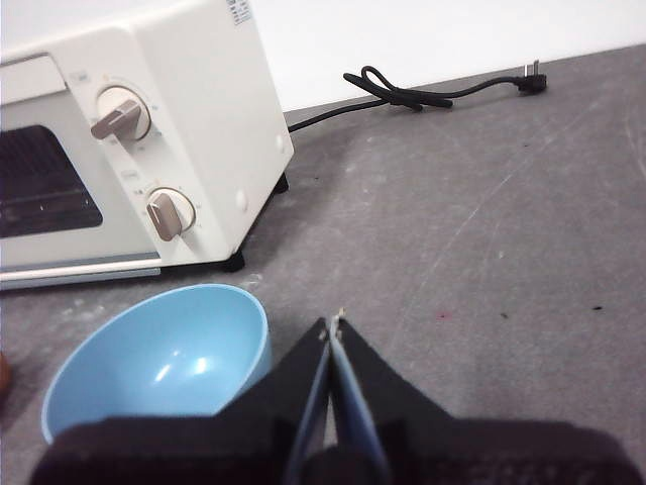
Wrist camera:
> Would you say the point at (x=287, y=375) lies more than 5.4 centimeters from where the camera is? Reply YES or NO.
YES
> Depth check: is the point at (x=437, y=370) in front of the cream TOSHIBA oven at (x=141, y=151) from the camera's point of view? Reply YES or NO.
YES
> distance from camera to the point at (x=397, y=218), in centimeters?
41.1 centimeters
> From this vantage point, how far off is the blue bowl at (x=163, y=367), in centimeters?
29.6 centimeters
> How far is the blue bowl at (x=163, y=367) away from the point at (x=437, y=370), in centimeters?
17.3 centimeters
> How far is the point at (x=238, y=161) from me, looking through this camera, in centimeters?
38.8 centimeters
